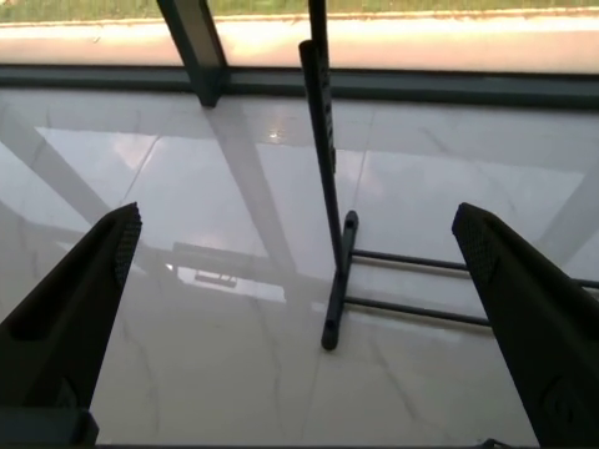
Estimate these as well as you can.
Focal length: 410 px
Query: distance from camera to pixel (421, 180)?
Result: 1059 millimetres.
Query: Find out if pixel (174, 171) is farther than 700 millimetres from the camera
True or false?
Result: True.
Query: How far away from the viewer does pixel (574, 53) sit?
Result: 1085 millimetres.
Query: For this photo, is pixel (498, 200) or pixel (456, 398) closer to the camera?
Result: Pixel (456, 398).
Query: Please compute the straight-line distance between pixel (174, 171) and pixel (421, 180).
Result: 661 millimetres.
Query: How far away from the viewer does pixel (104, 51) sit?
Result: 1332 millimetres.
